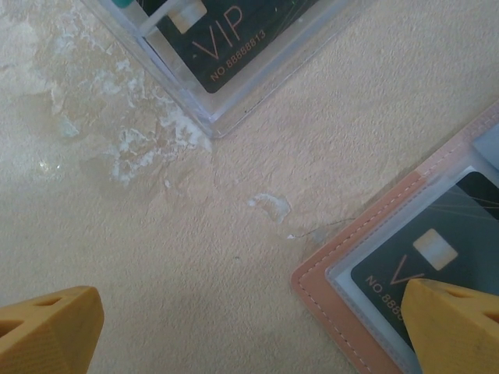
Straight-line range from the fingertips to the dark credit card near (468, 222): 7.5 centimeters.
To reach the salmon-pink folding card holder near (323, 292), the hand has to go right.
The forward offset of the salmon-pink folding card holder near (323, 292) from the gripper's fingertips along the tool axis is 0.8 centimeters.
